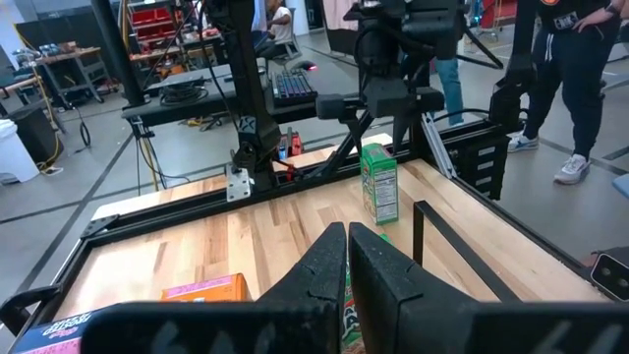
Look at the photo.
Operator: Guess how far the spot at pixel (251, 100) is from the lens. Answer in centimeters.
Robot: 58.2 centimeters.
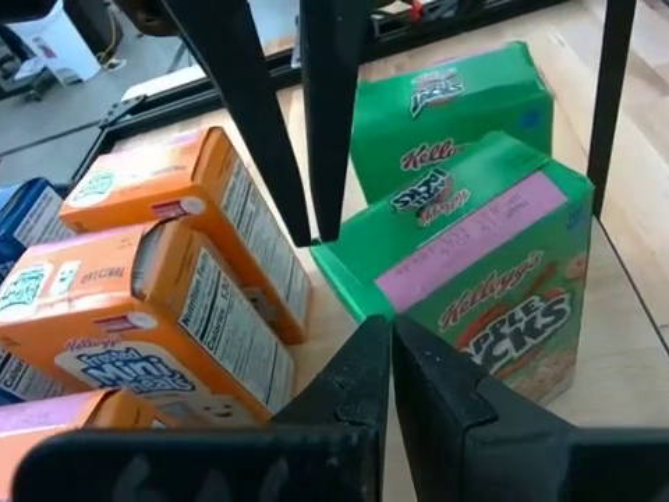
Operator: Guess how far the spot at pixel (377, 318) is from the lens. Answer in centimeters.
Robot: 10.2 centimeters.
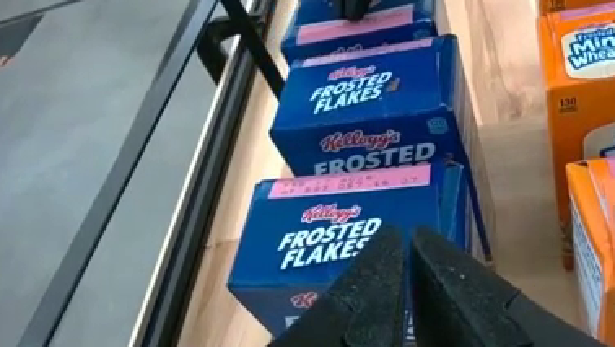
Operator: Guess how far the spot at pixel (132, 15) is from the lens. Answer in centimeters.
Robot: 293.7 centimeters.
